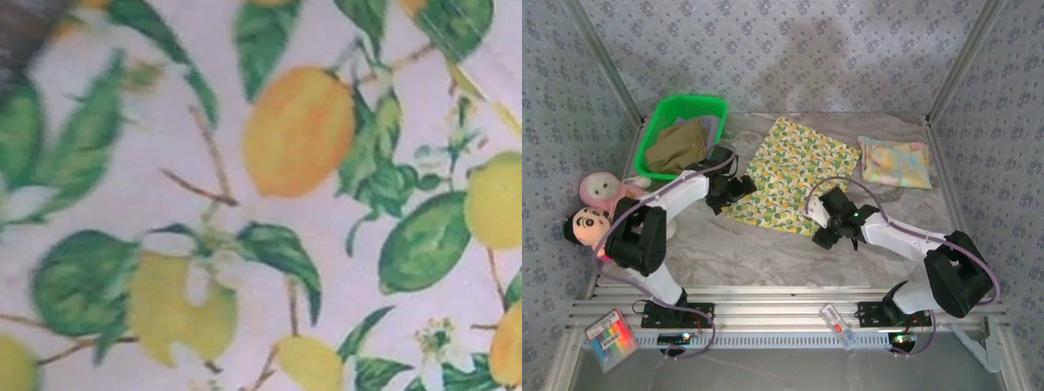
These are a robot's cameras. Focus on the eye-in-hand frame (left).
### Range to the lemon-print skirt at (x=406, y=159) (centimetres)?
15.7 centimetres

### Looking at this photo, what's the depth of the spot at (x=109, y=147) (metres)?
0.133 metres

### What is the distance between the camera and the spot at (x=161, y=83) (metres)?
0.133 metres

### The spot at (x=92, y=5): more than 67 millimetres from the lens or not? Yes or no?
yes

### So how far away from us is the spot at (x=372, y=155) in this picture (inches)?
6.0 inches

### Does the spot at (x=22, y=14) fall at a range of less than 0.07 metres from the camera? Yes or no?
no

